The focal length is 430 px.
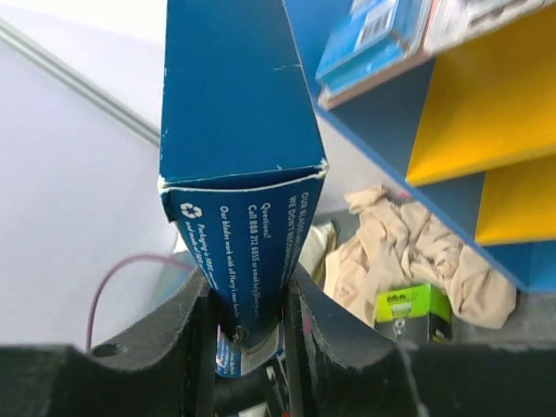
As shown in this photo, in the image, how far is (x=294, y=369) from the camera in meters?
0.099

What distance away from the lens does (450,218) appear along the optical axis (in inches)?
19.14

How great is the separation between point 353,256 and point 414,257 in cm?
16.7

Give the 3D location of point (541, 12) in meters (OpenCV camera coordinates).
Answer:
(0.250, -0.187, 0.411)

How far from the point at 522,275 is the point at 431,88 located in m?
0.277

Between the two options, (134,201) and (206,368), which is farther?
(134,201)

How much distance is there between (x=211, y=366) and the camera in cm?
10.4

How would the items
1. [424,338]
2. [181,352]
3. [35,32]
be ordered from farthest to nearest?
[35,32] > [424,338] > [181,352]

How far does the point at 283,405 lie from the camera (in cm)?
44.9

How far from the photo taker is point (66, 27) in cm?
77.5

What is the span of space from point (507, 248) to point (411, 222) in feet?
0.771

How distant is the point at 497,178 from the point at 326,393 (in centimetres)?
53.9

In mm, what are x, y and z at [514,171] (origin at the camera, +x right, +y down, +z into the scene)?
(279, -45, 513)

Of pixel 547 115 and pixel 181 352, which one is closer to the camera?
pixel 181 352

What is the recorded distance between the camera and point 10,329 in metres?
0.790

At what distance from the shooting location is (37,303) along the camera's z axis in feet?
2.707

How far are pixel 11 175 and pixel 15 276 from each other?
20.3cm

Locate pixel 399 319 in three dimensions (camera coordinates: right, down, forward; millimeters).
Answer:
(180, 166, 643)

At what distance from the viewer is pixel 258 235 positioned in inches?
3.58

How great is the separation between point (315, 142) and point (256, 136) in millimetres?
11

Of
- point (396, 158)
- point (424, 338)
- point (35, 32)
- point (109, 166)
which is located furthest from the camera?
point (109, 166)

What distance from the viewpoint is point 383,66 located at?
0.319m

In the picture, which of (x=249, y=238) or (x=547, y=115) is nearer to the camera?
(x=249, y=238)
